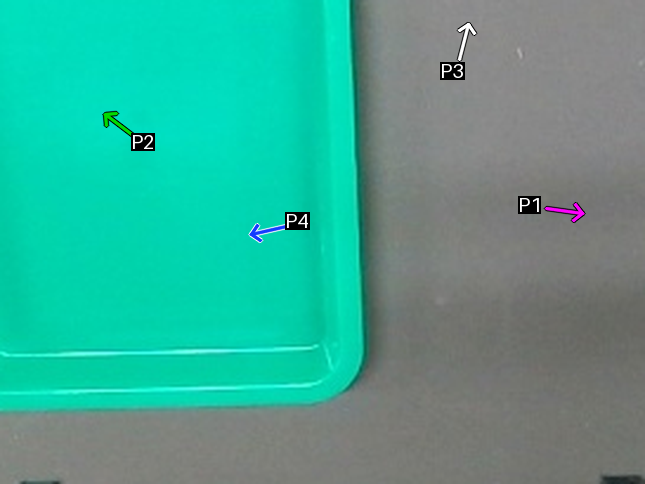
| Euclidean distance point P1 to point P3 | 135 mm |
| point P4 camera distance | 571 mm |
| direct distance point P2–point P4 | 113 mm |
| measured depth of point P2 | 554 mm |
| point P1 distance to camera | 553 mm |
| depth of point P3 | 523 mm |
